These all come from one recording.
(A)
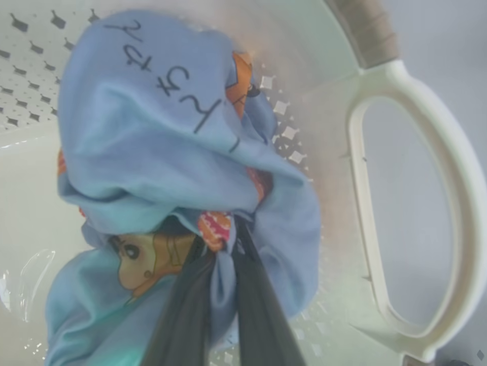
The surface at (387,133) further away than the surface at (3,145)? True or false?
True

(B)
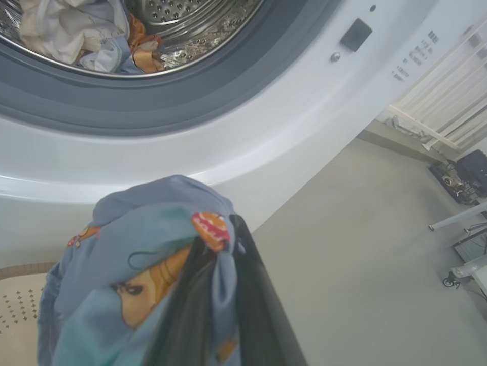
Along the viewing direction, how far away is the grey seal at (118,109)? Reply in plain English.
Roughly 8.9 inches.

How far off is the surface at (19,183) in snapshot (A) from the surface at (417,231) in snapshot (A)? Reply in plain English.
About 16.0 inches, straight-line.

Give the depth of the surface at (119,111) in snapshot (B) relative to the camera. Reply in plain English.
8.9 inches or so.

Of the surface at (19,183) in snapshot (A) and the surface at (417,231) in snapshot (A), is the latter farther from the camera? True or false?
True

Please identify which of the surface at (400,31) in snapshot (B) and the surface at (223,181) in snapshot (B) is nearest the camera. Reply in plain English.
The surface at (400,31) in snapshot (B) is nearer the lens.

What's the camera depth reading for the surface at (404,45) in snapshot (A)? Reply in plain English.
Close to 11.6 inches.

